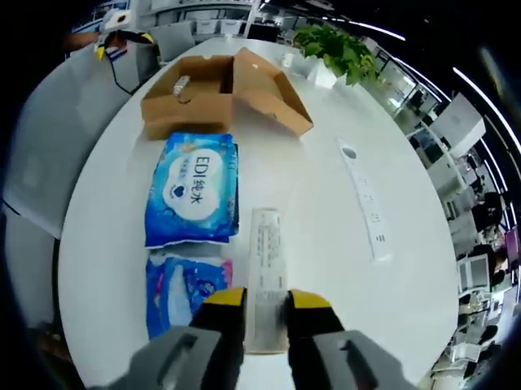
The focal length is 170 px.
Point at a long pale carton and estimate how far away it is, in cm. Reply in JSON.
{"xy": [265, 272], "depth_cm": 11.1}
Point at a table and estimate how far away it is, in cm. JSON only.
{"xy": [326, 244], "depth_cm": 24.2}
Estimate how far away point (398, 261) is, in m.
0.27
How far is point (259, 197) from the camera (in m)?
0.25
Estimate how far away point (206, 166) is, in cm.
21.3
